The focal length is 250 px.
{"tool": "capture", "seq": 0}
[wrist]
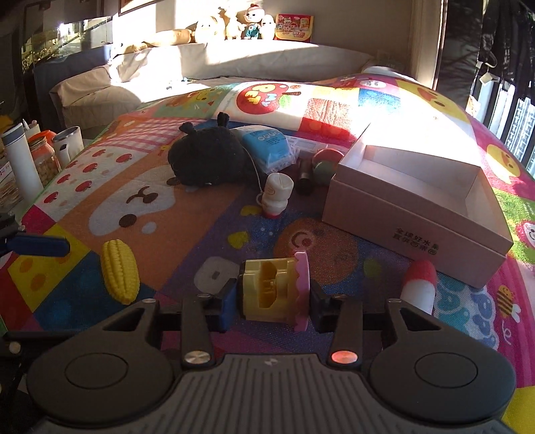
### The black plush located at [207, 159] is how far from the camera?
about 26.5 cm

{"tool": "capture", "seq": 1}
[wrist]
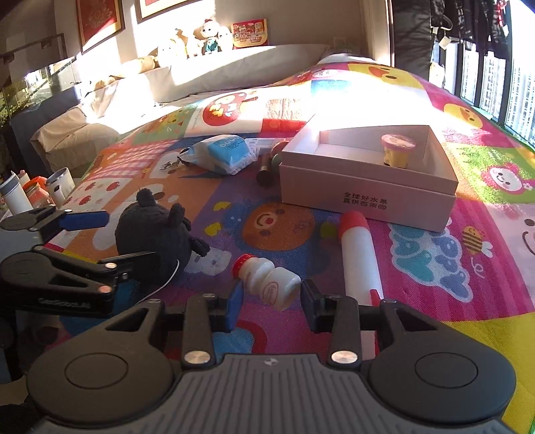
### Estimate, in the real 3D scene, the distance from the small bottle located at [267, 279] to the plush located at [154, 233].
about 11.6 cm

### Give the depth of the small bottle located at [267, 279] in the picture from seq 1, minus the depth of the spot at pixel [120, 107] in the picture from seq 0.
-107.0 cm

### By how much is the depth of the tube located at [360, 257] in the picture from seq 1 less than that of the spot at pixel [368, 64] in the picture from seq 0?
91.9 cm

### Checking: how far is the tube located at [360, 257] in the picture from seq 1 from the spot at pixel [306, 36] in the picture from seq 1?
about 169.5 cm

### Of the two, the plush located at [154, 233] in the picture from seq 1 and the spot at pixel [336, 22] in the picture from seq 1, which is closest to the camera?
the plush located at [154, 233] in the picture from seq 1

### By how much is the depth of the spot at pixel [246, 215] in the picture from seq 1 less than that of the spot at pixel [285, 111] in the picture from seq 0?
18.4 cm

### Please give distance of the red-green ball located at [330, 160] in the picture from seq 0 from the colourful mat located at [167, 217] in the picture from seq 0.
about 21.1 cm

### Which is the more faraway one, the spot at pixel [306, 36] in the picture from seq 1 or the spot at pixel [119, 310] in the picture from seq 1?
the spot at pixel [306, 36] in the picture from seq 1

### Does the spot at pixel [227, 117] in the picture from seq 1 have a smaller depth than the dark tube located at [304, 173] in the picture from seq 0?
no

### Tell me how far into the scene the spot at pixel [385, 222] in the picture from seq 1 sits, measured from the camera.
about 26.5 cm

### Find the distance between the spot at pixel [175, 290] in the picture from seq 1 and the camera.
about 22.2 cm

